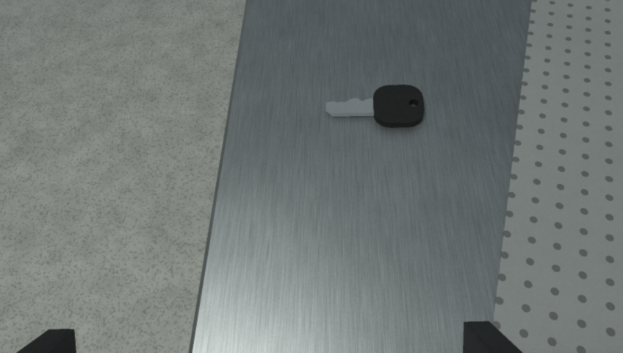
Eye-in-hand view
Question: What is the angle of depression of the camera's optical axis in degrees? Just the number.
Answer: 57

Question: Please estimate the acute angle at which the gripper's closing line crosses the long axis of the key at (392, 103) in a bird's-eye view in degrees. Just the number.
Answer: 4

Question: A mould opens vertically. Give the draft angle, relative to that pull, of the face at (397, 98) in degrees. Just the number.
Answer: 90

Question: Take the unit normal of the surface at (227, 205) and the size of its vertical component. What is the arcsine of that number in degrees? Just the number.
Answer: 90

